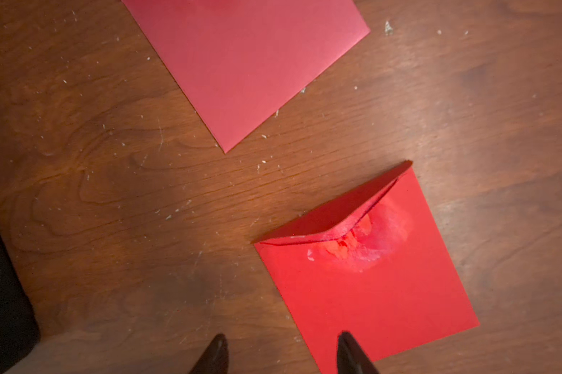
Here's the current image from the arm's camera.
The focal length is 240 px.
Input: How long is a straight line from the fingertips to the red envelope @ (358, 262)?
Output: That's about 8.8 centimeters.
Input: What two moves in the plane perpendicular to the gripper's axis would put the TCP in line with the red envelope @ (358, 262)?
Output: It's 5.0 centimeters to the right and 2.0 centimeters down.
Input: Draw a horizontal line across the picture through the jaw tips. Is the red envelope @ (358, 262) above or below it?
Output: In the picture, the red envelope @ (358, 262) is above the jaw tips.
